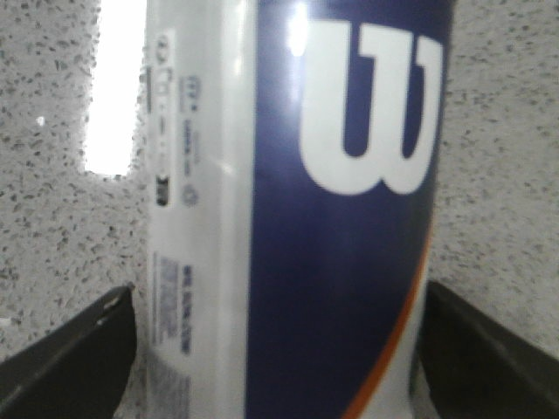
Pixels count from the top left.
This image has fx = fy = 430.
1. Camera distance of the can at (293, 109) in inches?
Maybe 2.9 in.
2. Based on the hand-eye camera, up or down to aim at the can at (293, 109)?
Go up.
